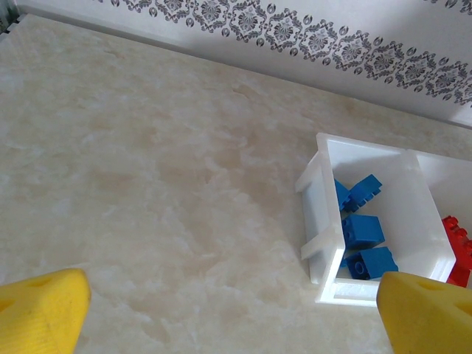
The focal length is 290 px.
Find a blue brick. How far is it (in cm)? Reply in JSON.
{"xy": [363, 192], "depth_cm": 35.0}
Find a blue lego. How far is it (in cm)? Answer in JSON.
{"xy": [363, 232], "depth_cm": 33.4}
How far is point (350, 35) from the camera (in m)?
0.46
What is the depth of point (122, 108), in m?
0.40
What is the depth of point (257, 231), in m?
0.34
